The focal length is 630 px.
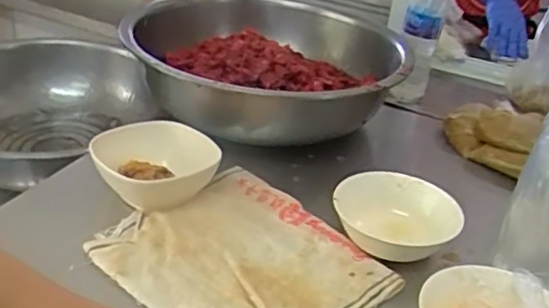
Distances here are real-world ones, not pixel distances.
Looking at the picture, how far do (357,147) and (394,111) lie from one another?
0.20m

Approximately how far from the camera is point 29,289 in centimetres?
39.8

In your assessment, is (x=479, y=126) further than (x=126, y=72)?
No

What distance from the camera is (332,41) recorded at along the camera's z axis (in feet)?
3.47

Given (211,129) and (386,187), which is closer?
(386,187)

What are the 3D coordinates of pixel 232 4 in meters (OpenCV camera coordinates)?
(-0.069, -0.250, 1.061)

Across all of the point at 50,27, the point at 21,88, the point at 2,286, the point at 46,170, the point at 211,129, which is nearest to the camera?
the point at 2,286

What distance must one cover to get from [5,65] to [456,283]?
0.88 meters

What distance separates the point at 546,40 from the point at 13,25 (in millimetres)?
1145

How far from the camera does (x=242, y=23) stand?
1.05 metres

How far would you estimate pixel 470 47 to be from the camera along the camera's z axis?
47.67 inches

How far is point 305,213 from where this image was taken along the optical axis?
0.72 metres

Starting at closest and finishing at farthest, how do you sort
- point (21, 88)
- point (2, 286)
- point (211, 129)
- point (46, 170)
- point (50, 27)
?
point (2, 286)
point (211, 129)
point (46, 170)
point (21, 88)
point (50, 27)

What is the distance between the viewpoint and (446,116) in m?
0.97

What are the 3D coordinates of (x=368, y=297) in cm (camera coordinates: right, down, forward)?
(9.2, 14.2, 61.0)

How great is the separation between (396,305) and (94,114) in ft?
2.64

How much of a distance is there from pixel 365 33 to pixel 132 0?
55.6cm

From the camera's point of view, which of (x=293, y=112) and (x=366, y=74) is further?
(x=366, y=74)

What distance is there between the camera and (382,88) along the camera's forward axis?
2.603 feet

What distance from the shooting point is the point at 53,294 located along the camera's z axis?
0.40 meters

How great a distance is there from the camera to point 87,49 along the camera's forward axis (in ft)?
3.93

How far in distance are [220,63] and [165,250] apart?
13.91 inches

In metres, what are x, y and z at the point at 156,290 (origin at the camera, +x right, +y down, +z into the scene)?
(-0.112, 0.130, 0.596)
